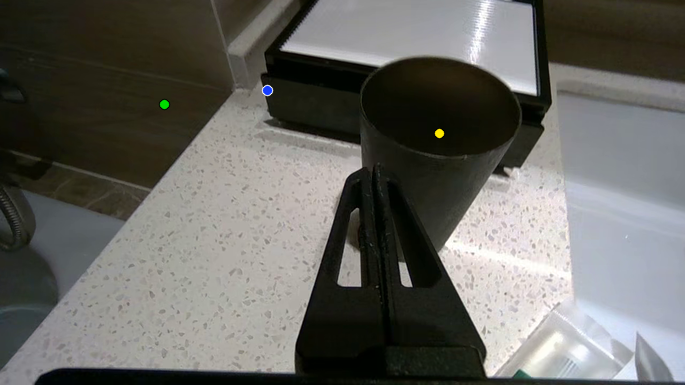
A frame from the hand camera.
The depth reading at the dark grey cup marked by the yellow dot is 20 cm.
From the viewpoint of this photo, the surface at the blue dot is 28 cm away.
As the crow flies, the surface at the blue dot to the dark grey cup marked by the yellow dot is 15 cm.
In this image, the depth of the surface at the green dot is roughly 41 cm.
